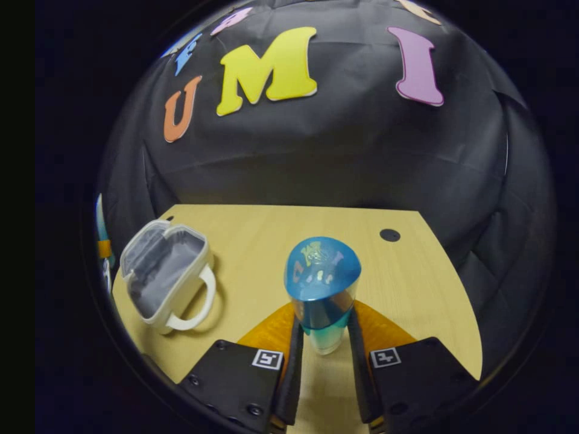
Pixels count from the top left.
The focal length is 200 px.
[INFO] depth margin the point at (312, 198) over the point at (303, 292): 23.0 inches.
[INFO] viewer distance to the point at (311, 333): 4.0 inches.
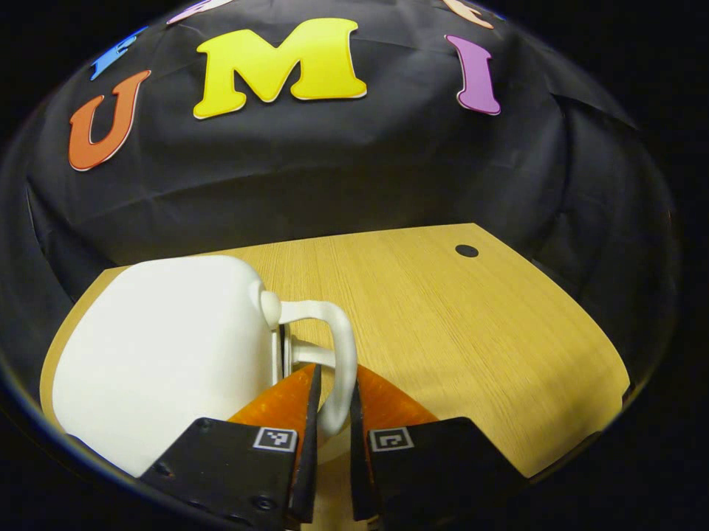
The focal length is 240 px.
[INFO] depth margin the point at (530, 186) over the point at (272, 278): 5.6 inches.
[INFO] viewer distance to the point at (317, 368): 5.1 inches.
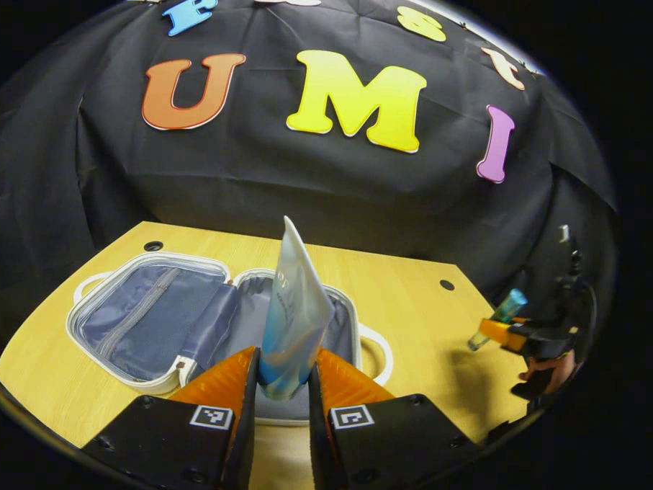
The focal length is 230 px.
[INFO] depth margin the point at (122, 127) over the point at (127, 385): 8.1 inches.
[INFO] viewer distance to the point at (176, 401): 2.0 inches.
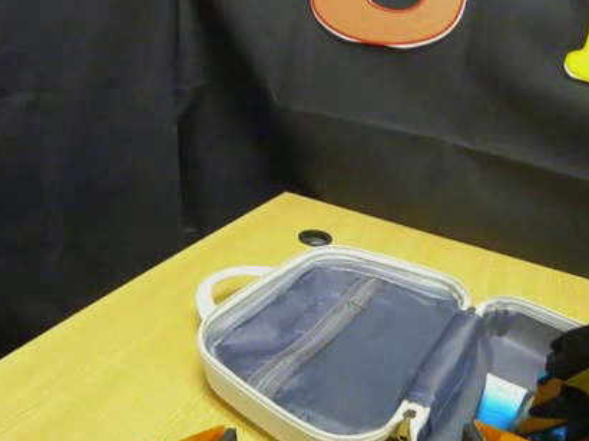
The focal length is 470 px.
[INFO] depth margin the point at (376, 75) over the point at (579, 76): 5.9 inches.
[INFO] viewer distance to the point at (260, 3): 26.9 inches.
